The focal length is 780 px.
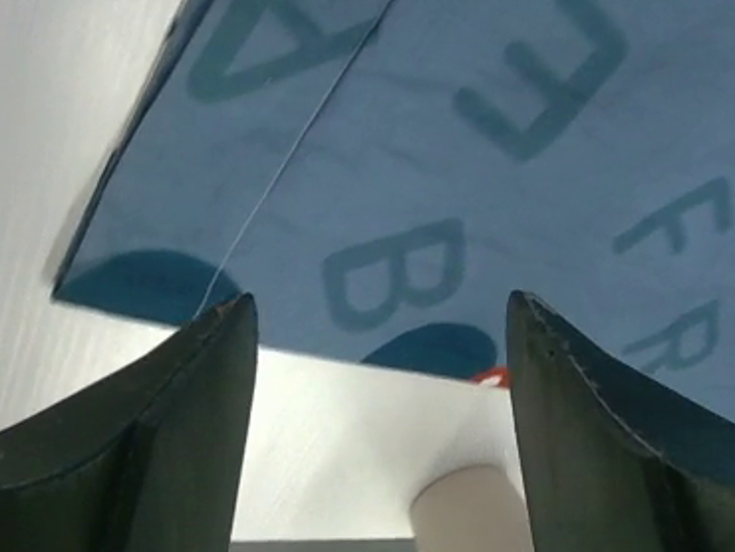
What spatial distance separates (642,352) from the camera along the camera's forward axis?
1.291 ft

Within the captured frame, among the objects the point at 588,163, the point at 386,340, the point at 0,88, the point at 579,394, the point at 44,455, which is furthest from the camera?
the point at 386,340

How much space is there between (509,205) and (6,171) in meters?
0.176

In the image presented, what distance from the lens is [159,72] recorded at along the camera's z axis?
0.224m

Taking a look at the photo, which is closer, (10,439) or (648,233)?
(10,439)

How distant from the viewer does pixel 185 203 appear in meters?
0.256

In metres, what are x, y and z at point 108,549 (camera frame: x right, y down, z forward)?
(-0.024, 0.025, 0.073)

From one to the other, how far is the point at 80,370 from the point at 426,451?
0.594ft

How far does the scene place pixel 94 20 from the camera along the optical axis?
0.209 meters

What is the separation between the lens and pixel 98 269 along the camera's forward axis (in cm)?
26.3

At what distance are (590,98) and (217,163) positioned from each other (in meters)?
0.134

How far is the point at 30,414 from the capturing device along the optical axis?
0.301 m

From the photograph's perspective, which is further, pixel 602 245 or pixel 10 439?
pixel 602 245

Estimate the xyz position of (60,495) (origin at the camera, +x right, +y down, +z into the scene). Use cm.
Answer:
(-2.4, 1.7, 6.2)

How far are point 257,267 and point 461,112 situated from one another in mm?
92

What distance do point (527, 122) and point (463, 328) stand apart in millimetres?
102

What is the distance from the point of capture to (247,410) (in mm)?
137

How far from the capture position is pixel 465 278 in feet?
1.043

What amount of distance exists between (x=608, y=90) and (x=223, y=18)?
0.462ft

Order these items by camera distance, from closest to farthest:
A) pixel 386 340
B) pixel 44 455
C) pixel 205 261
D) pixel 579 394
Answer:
pixel 44 455 < pixel 579 394 < pixel 205 261 < pixel 386 340

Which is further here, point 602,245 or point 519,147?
point 602,245

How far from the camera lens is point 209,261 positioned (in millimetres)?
275

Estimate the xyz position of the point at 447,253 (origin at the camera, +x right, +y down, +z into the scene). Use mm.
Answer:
(32, -9, 305)
